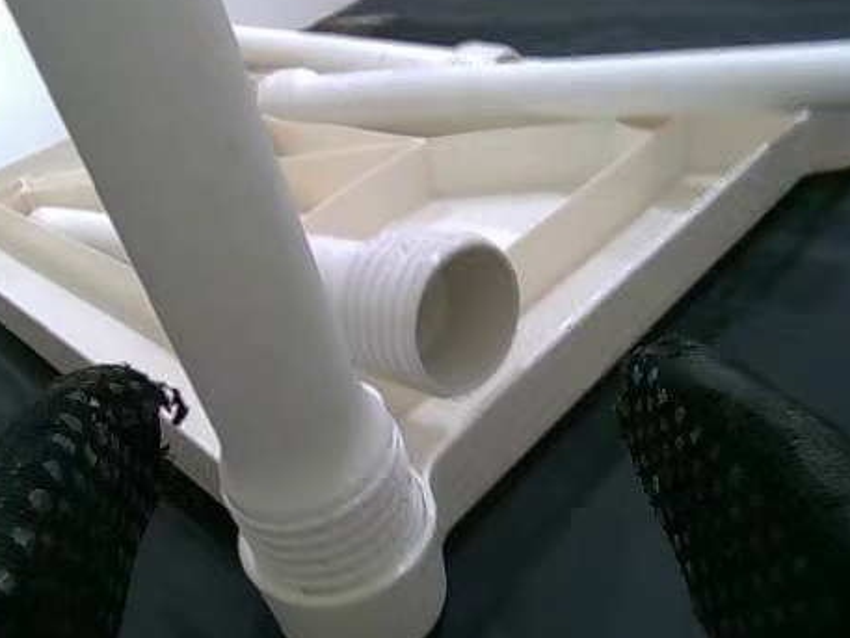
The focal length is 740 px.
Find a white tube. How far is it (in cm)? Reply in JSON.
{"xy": [132, 43], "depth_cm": 11.6}
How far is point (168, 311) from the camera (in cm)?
14.3
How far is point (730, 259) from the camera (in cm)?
27.6
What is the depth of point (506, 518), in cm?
20.9
